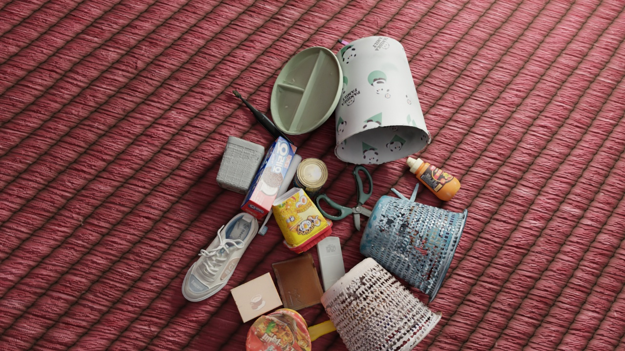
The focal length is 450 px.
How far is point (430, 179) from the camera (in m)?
1.124
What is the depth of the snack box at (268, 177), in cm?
106.7
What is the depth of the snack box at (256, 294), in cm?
101.1
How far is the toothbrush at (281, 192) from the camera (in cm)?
111.1
